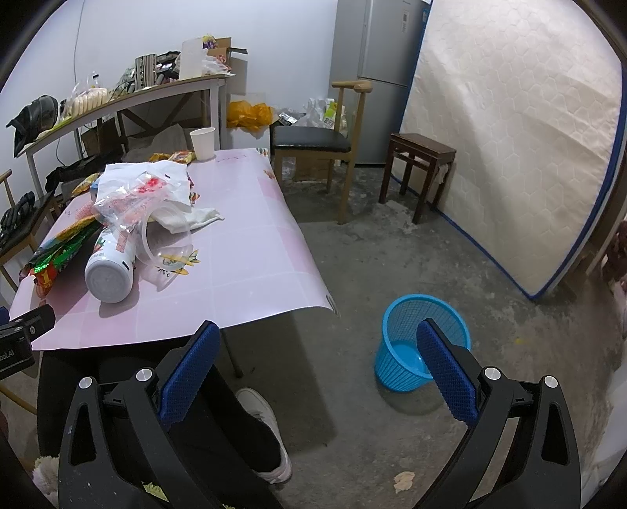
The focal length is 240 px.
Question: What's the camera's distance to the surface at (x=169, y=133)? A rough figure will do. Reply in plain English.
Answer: From the lens, the surface at (x=169, y=133) is about 1.12m away.

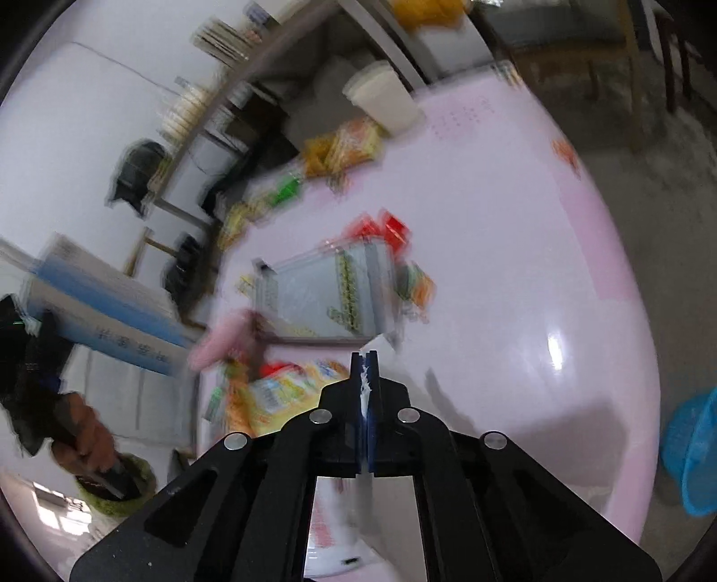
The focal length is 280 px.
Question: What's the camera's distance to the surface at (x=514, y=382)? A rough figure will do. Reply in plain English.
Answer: From the lens, the surface at (x=514, y=382) is about 0.15m away.

